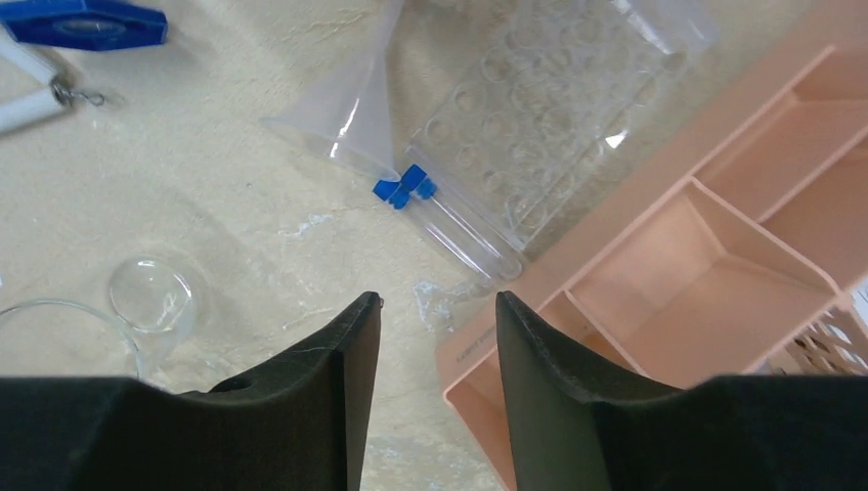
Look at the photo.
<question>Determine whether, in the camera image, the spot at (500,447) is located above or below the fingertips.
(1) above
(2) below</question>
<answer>2</answer>
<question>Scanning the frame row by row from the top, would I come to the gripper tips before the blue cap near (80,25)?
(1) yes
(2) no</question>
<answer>2</answer>
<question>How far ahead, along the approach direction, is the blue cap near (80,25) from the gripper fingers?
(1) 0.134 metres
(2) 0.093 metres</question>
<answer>2</answer>
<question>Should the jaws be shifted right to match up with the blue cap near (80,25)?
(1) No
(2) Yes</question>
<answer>1</answer>
